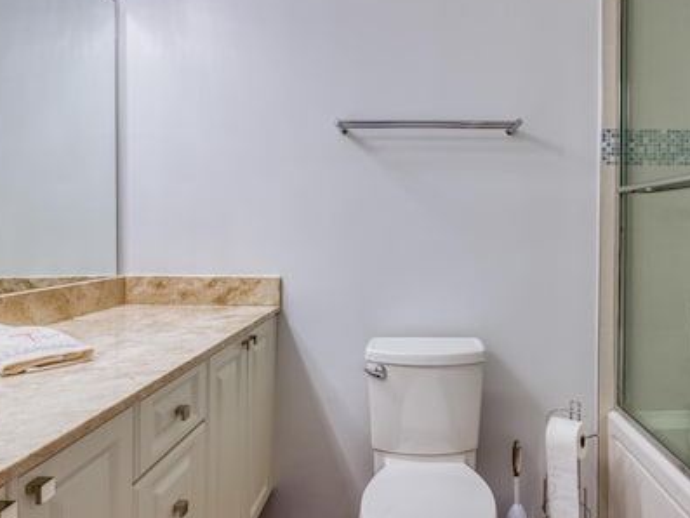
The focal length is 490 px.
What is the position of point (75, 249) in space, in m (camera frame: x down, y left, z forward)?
(-0.04, 0.86, 1.76)

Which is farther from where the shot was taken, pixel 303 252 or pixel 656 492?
pixel 303 252

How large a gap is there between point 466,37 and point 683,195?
0.91 meters

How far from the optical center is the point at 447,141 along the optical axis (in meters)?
1.70

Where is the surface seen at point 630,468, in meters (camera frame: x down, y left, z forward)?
(0.67, -0.92, 1.49)

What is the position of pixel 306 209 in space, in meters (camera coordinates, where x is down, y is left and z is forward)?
(-0.18, 0.12, 1.80)

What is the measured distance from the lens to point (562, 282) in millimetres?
1675

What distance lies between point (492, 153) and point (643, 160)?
1.66 ft

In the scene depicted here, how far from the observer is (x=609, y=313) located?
165cm

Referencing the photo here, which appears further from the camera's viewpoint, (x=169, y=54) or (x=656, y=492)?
(x=169, y=54)

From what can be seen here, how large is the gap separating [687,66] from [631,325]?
86 cm

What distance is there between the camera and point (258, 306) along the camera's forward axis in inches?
71.7

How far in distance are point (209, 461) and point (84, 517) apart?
1.57 feet

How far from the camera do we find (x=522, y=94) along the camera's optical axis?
1652 mm

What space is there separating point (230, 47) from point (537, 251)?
1329mm

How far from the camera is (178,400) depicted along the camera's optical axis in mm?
1172

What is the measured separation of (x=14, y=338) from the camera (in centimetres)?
120

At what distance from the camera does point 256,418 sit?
1659 millimetres

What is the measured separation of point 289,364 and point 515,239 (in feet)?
3.06

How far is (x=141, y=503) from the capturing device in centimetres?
104

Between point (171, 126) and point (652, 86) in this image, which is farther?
point (171, 126)
